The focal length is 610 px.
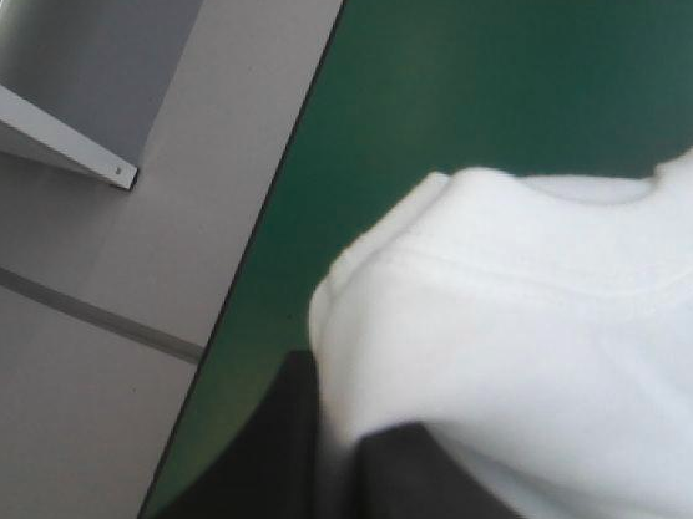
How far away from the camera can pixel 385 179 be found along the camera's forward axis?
0.280 metres

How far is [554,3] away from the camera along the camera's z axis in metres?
0.278

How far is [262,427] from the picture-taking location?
8.8 cm

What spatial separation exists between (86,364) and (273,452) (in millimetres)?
441

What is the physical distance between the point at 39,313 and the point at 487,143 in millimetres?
400

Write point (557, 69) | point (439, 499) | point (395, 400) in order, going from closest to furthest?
point (439, 499) < point (395, 400) < point (557, 69)

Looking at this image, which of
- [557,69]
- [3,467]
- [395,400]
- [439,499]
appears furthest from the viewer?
[3,467]

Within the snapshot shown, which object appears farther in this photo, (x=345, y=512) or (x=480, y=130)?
(x=480, y=130)

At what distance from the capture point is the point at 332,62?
1.002ft

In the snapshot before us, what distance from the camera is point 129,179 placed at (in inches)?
20.43

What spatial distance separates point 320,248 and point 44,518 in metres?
0.332

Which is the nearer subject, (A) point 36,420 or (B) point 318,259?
(B) point 318,259

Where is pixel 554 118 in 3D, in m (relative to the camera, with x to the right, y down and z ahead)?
(0.089, -0.061, 0.265)

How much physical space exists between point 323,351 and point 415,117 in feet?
0.642

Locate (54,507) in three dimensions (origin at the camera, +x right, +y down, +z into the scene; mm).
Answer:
(-212, 180, 455)

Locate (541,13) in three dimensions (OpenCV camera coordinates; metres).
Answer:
(0.088, -0.112, 0.279)

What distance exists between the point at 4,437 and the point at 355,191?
37.4 cm

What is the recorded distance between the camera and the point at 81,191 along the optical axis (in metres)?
0.530

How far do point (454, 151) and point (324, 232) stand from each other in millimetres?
69

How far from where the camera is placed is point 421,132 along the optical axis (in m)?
0.281

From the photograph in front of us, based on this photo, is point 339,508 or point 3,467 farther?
point 3,467

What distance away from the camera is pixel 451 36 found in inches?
11.37

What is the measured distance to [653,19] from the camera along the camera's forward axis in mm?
264
